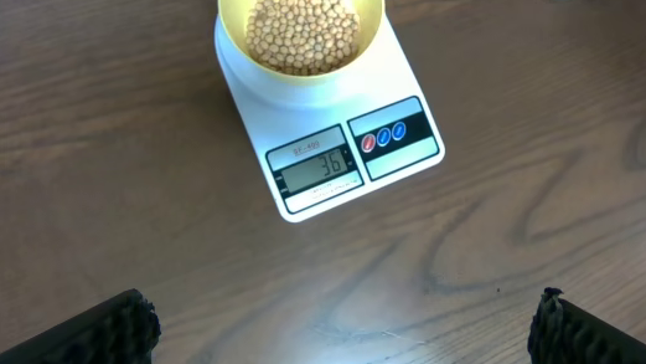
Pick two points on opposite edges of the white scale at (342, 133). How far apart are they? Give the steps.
Real span ≈ 14.8 cm
Edge pixels: (246, 125), (406, 59)
Apparent span = √((406 - 246)² + (125 - 59)²) = 173 px
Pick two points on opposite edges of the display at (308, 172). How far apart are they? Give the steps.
Real span ≈ 5.0 cm
Edge pixels: (286, 182), (342, 159)
Apparent span = √((342 - 286)² + (182 - 159)²) = 61 px
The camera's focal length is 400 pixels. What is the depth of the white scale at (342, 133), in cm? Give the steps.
Depth = focal length × real span / apparent span = 400 × 14.8 / 173 = 34.2 cm
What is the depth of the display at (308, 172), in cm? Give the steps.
Depth = focal length × real span / apparent span = 400 × 5.0 / 61 = 32.8 cm
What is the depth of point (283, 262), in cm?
33.2
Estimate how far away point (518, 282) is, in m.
0.351
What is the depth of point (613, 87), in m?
0.397
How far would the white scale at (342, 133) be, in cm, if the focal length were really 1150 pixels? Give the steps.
Depth = focal length × real span / apparent span = 1150 × 14.8 / 173 = 98.4 cm
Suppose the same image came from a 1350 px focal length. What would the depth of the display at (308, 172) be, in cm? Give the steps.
Depth = focal length × real span / apparent span = 1350 × 5.0 / 61 = 110.7 cm
